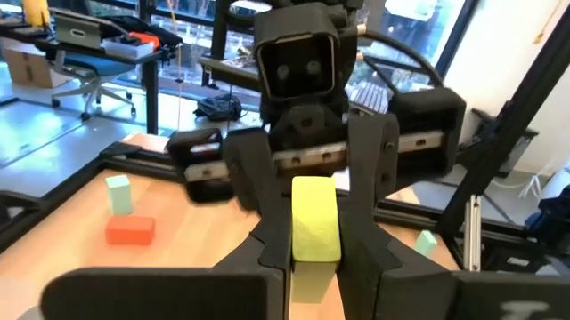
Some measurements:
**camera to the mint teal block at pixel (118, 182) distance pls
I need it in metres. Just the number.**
0.456

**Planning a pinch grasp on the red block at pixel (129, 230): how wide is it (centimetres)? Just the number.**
4.2

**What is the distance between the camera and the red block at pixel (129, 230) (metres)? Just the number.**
0.422

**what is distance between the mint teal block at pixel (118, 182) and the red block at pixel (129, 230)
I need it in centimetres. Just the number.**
8.5

